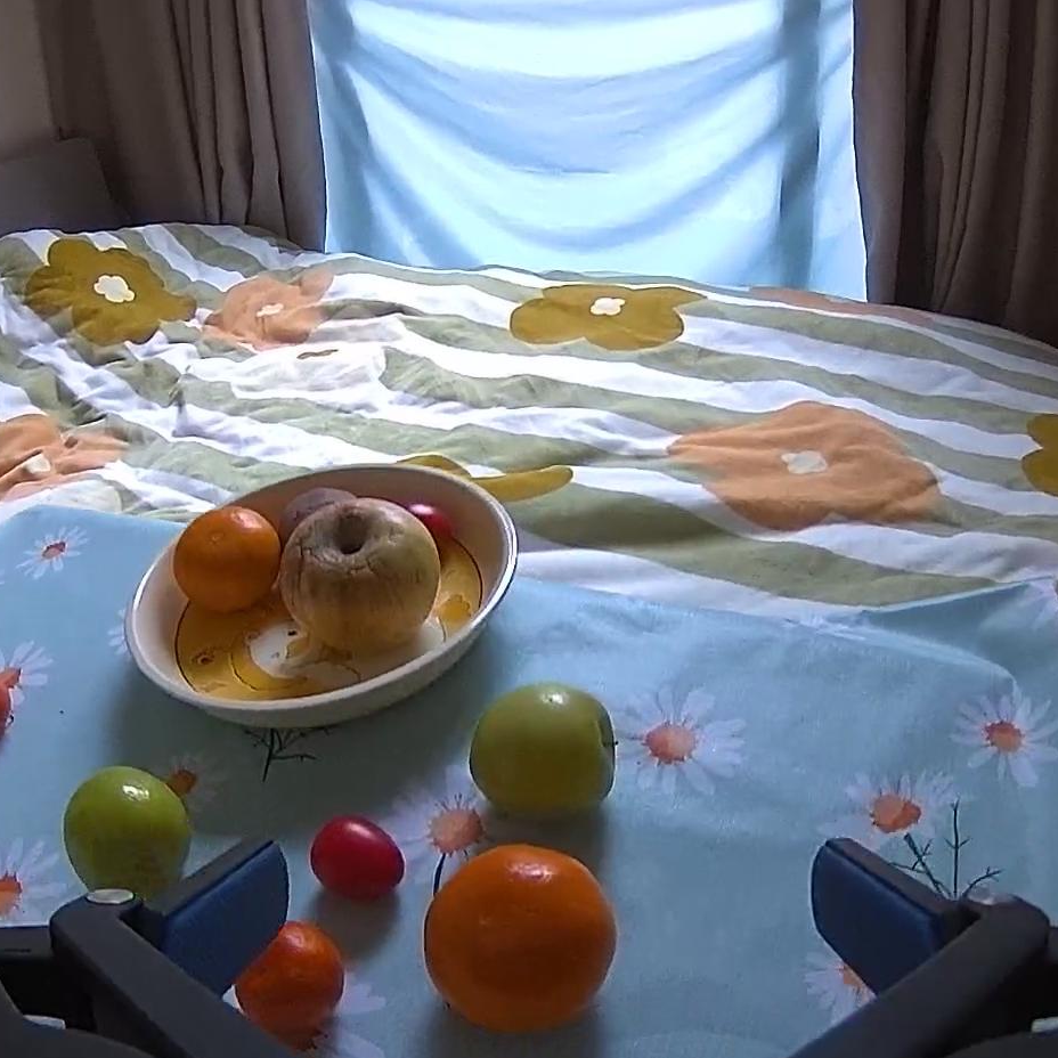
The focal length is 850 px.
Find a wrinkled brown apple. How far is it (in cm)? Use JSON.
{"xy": [359, 569], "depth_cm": 36.1}
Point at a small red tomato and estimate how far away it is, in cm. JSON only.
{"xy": [359, 862], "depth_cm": 29.7}
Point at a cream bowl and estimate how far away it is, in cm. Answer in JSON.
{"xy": [479, 522], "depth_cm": 44.6}
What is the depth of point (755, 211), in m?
1.44
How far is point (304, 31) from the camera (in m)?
1.34
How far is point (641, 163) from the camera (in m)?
1.44
